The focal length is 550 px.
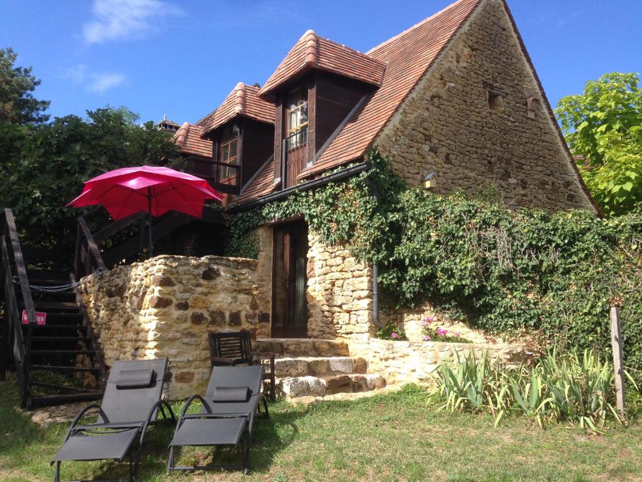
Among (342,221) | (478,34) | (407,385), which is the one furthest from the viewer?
(478,34)

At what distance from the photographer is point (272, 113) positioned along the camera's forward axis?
13352mm

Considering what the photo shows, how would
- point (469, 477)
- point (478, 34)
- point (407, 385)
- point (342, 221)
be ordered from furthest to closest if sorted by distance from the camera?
point (478, 34) → point (342, 221) → point (407, 385) → point (469, 477)

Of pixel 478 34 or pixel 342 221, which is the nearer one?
pixel 342 221

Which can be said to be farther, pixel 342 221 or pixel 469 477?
pixel 342 221

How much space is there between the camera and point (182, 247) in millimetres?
12820

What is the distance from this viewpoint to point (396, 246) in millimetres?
9000

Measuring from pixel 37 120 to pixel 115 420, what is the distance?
2424cm

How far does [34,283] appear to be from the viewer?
942 centimetres

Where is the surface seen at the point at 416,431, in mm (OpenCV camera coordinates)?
(966, 1922, 5523)

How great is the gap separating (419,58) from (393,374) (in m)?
6.55

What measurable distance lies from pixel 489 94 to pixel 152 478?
10271 millimetres

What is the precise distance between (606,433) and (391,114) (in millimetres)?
6307

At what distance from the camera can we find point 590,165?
14727mm

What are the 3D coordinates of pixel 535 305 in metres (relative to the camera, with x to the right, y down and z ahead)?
(3.16, 0.95, 8.05)

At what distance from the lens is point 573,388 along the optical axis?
18.7ft

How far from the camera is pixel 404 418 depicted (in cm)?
600

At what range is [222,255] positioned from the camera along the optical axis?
1267 cm

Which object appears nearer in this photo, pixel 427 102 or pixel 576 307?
pixel 576 307

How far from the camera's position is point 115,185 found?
28.0 ft

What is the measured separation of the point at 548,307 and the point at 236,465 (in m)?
5.31

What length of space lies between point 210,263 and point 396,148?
4460 millimetres

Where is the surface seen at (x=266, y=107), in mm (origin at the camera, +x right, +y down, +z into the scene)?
(-1349, -3277, 13445)
